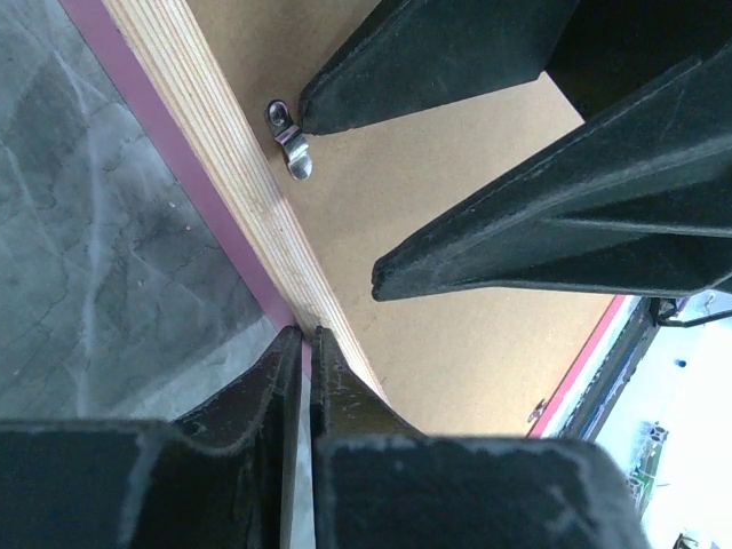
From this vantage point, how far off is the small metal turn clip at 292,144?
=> 13.1 cm.
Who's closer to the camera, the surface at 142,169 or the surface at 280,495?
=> The surface at 280,495.
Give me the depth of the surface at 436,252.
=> 9.6 cm.
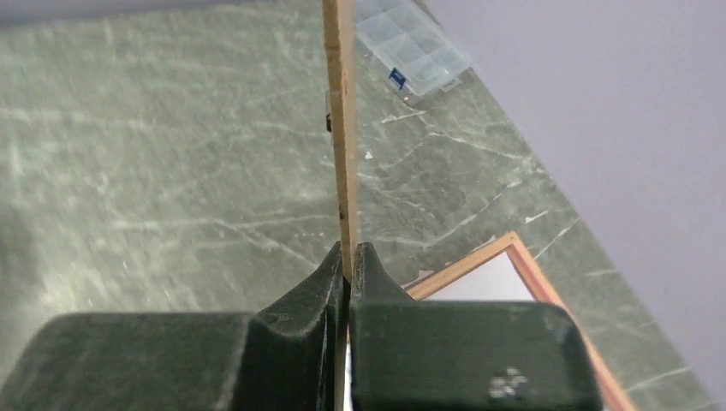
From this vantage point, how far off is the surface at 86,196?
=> 40.2 cm.
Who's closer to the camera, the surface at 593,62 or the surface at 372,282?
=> The surface at 372,282.
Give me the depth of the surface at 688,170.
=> 43.4 cm.
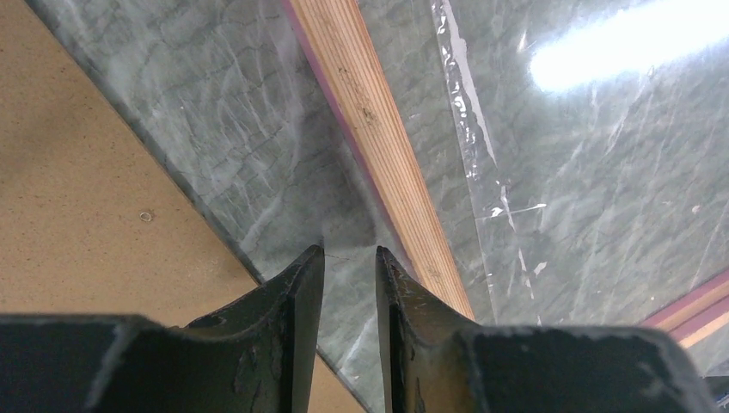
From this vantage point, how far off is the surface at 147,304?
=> 13.4 cm.
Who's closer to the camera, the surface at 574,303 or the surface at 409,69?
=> The surface at 409,69.
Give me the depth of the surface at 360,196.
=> 14.7 cm.
